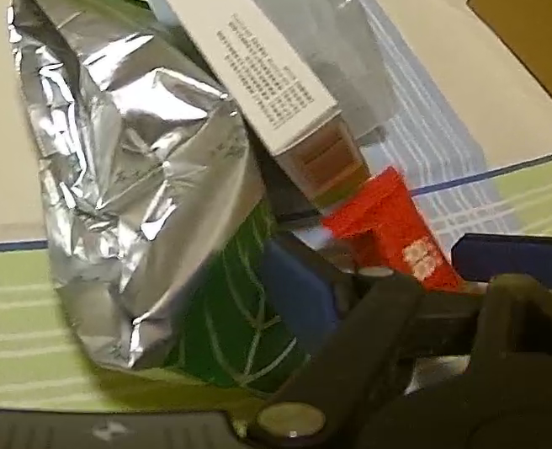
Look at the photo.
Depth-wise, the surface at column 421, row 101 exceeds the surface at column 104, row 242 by 15 cm.
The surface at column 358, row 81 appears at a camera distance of 24 cm.
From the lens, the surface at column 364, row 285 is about 11 cm away.
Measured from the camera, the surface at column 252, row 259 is 18 cm away.
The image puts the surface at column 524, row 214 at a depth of 30 cm.
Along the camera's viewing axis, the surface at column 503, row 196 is 30 cm out.
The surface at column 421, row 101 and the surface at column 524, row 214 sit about 8 cm from each other.
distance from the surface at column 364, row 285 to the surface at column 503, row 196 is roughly 21 cm
